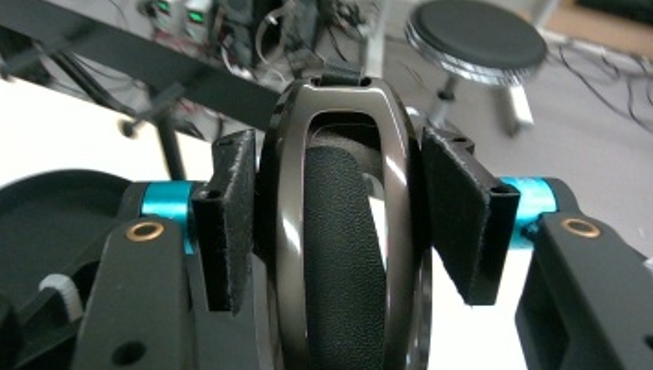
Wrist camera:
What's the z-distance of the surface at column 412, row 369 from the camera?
0.097 m
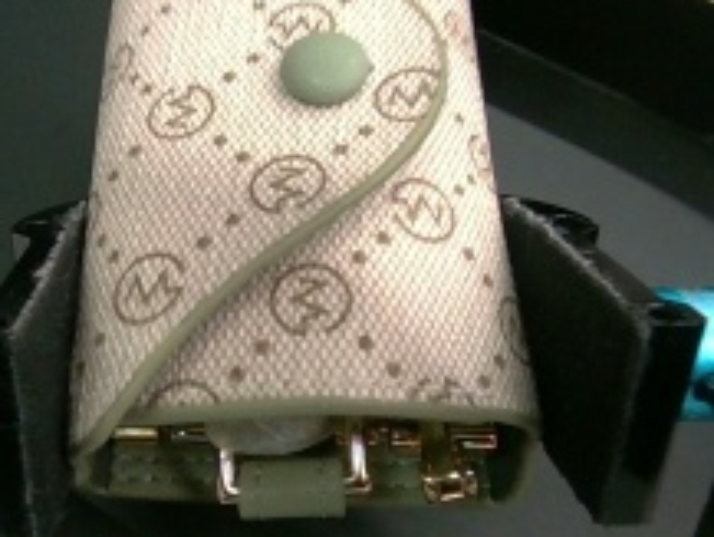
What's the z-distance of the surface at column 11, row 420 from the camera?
0.067 m
